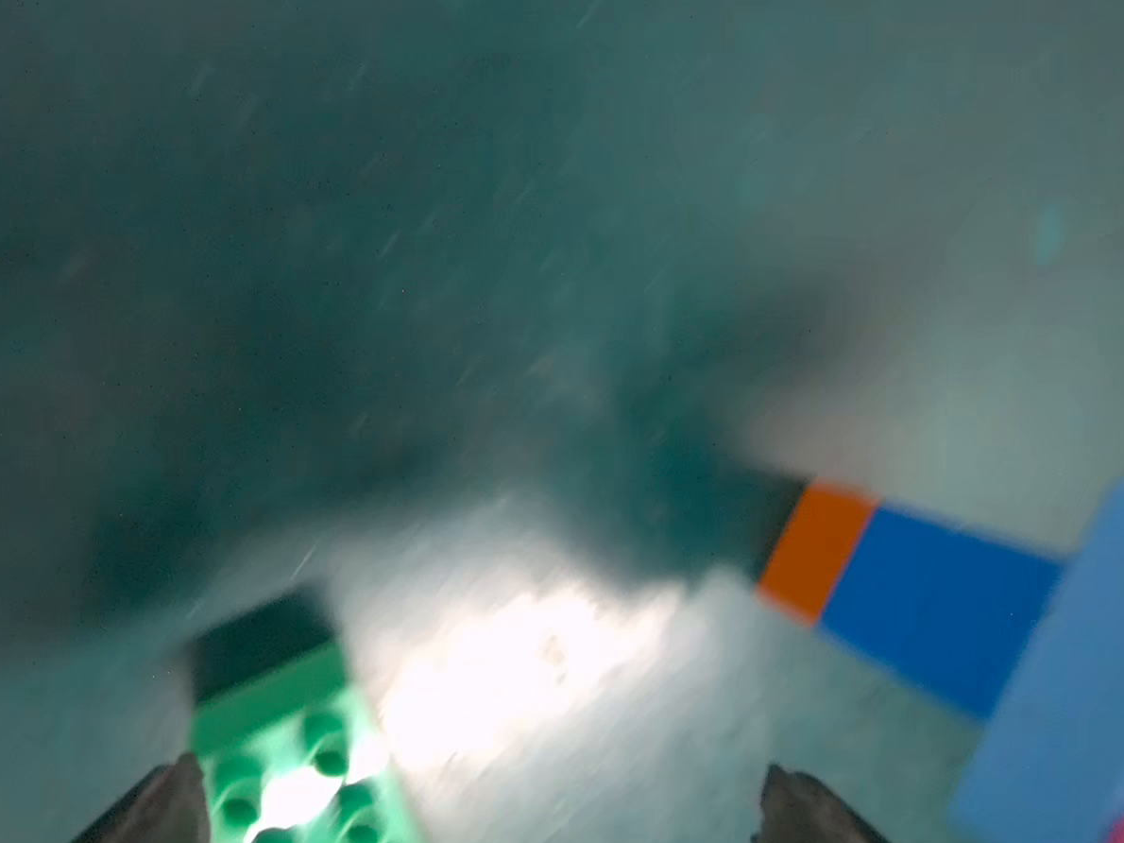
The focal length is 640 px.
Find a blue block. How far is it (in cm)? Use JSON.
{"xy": [880, 596], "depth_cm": 13.4}
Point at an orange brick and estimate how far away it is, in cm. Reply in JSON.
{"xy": [817, 545], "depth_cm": 15.0}
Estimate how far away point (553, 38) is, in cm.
12.0
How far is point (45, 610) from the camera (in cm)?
11.2
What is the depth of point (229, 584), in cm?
12.1
